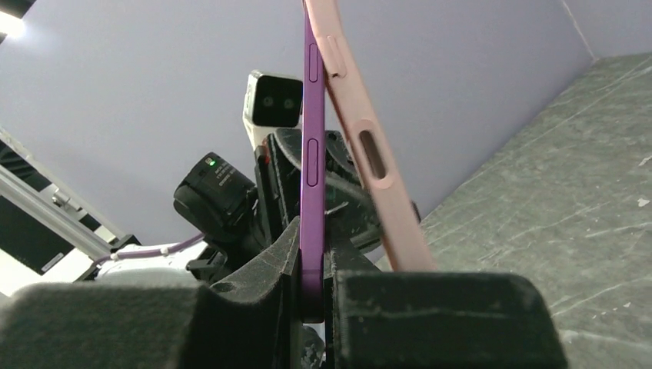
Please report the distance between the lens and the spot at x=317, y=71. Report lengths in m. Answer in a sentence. From where the picture was taken, the spot at x=317, y=71 is about 0.127 metres away.
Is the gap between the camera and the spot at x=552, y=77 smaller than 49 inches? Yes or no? yes
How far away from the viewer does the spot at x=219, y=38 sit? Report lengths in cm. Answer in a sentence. From the lens, the spot at x=219, y=38 is about 64.1 centimetres away.
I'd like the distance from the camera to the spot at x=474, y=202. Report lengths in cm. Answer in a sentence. The z-distance from the camera to the spot at x=474, y=202 is 63.0 centimetres.
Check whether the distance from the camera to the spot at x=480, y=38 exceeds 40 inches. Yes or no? no
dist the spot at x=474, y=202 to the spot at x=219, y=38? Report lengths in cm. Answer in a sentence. Taking depth into account, the spot at x=474, y=202 and the spot at x=219, y=38 are 58.0 centimetres apart.
